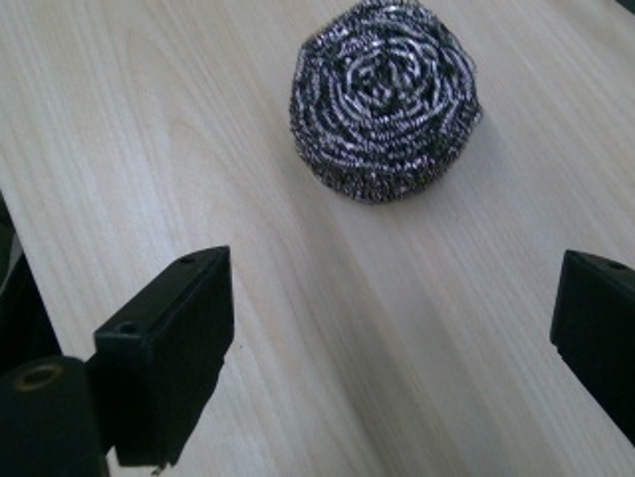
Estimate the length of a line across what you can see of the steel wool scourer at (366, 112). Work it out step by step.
Real size ≈ 5.7 cm
Endpoints: (303, 160), (459, 43)
Size in the image = √((459 - 303)² + (160 - 43)²) = 195 px
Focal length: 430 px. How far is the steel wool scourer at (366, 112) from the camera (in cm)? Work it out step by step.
Distance from the camera = focal length · real size / size in the image = 430 · 5.7 / 195 = 12.6 cm
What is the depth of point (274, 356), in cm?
14.9
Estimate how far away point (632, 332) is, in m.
0.073
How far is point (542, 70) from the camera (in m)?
0.164
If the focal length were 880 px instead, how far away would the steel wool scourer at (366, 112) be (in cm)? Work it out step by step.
Distance from the camera = focal length · real size / size in the image = 880 · 5.7 / 195 = 25.7 cm
